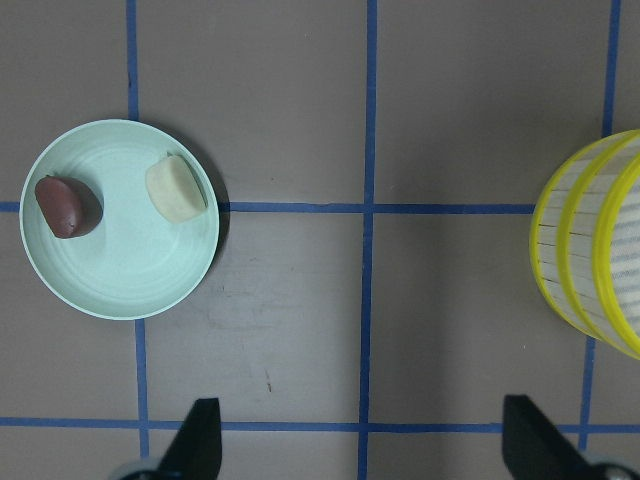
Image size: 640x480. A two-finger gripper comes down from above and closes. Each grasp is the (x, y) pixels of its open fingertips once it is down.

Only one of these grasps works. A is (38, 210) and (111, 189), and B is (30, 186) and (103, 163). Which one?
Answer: A

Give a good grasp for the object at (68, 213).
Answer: [[49, 169], [105, 234]]

